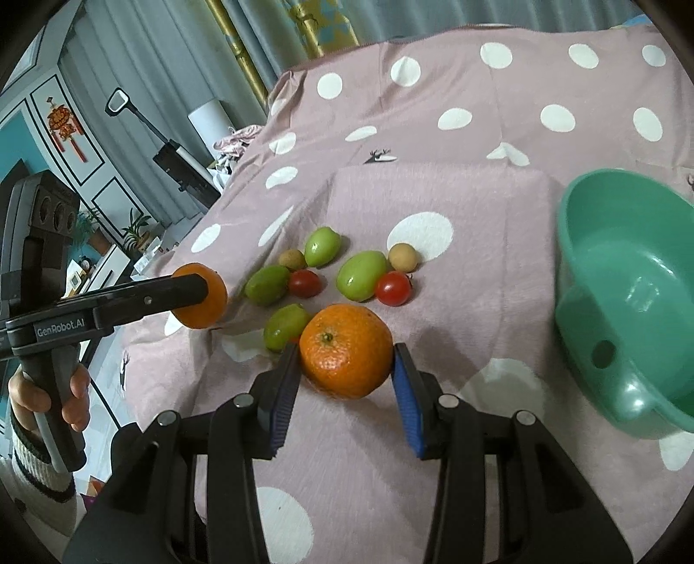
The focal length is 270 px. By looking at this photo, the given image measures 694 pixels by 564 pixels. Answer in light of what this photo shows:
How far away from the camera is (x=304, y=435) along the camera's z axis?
151 mm

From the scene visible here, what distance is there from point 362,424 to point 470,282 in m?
0.133

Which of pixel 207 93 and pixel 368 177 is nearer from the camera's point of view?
pixel 368 177

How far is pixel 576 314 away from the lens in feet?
0.285

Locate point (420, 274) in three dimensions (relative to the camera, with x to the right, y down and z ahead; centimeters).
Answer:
(6.3, -0.7, 22.8)

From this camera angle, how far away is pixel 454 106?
400mm

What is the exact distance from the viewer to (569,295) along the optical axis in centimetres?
9.3

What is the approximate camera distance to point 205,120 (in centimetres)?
89.7

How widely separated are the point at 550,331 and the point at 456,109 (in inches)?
17.99

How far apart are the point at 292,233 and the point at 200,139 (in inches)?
56.53

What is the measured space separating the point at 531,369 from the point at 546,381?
12 mm

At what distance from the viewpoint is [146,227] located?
1863 mm

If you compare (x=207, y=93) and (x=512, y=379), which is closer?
(x=512, y=379)

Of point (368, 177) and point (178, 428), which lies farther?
point (368, 177)

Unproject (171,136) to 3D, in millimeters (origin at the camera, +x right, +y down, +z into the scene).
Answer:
(-1087, -901, 1184)

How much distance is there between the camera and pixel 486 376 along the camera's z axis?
137 mm

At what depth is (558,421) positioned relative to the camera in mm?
91
